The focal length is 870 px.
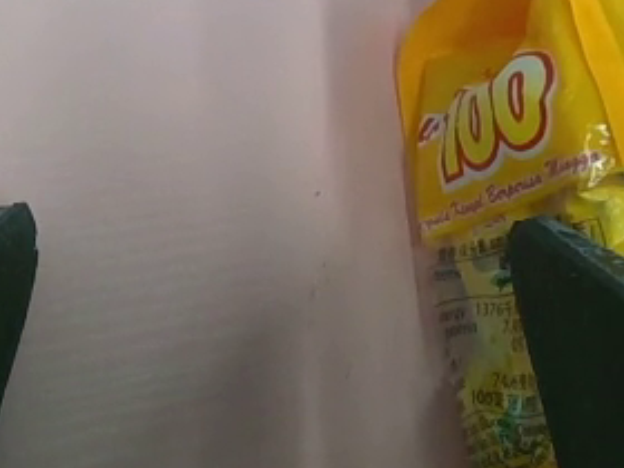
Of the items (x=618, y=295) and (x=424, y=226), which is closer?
(x=618, y=295)

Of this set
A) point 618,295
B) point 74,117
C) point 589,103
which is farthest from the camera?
point 74,117

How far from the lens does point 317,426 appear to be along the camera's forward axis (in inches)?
6.45

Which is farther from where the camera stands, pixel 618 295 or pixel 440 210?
pixel 440 210

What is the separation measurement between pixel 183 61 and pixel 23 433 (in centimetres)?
8.2

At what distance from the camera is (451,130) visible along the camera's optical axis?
0.171 metres

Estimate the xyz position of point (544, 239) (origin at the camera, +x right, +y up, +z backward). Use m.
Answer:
(0.036, -0.001, -0.138)

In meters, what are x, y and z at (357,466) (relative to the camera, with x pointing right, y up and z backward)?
(0.008, -0.042, -0.164)

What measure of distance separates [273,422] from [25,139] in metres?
0.070

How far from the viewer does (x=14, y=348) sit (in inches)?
5.83

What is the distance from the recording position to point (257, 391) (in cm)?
16.2

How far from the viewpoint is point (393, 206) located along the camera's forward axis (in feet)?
0.621

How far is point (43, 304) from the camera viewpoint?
15.3cm

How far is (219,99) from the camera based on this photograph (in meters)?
0.183

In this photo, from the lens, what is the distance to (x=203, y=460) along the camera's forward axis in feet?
0.505

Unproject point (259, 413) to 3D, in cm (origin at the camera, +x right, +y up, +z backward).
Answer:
(-1.0, -3.2, -16.1)

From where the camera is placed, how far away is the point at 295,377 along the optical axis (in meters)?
0.166

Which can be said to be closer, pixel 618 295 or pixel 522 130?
pixel 618 295

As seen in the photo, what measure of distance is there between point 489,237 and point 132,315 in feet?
0.217

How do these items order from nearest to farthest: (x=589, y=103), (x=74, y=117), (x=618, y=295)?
(x=618, y=295) → (x=589, y=103) → (x=74, y=117)

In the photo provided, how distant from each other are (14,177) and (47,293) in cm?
2.3

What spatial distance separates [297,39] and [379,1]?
0.028 metres
